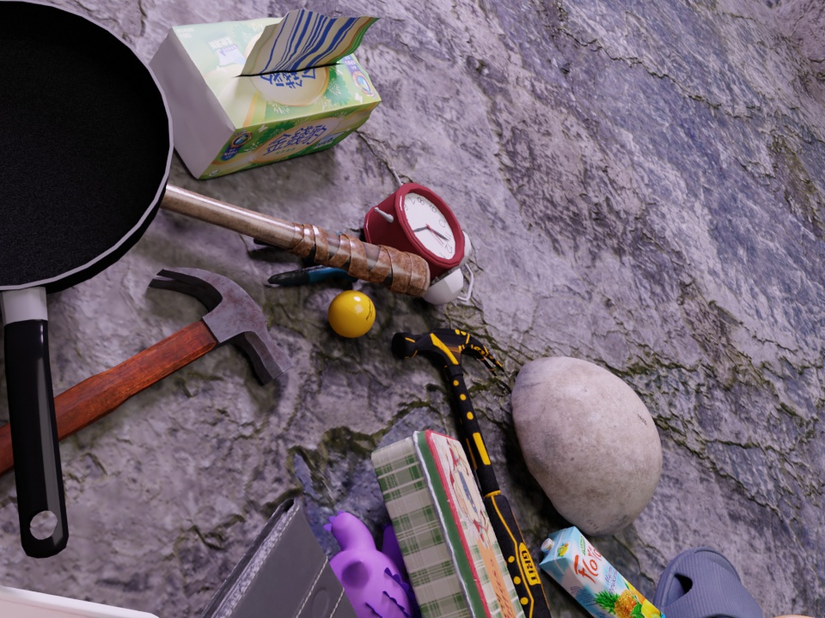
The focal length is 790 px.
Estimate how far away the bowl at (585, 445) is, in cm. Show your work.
Edges: (585, 360), (585, 533)
Physical span ~ 16.3 cm
Apparent span = 533 - 360 = 173 px
Depth = focal length * physical span / apparent span = 790 * 16.3 / 173 = 74.4 cm
